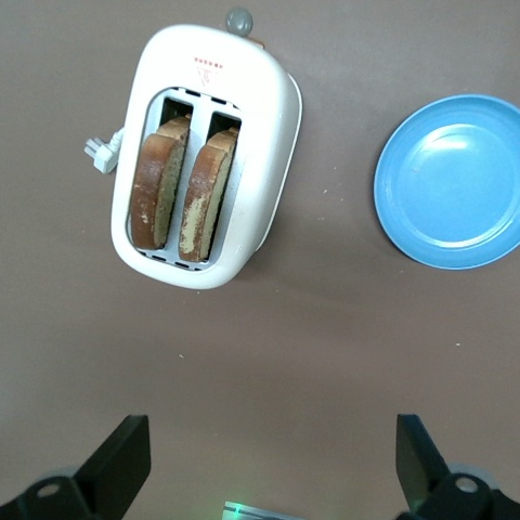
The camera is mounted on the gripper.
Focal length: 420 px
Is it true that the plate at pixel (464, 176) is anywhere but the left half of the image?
yes
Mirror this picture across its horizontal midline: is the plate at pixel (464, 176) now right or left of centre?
right
